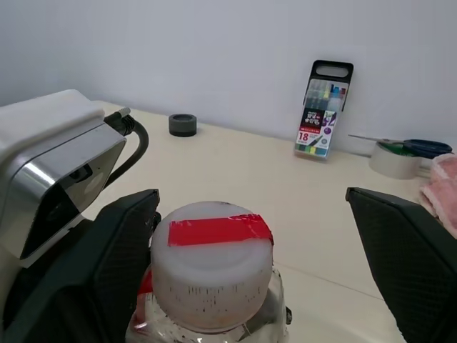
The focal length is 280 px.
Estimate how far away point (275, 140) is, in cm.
67.0
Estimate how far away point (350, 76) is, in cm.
56.9
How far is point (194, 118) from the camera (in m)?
0.661
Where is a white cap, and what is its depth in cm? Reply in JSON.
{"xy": [210, 286], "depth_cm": 7.6}
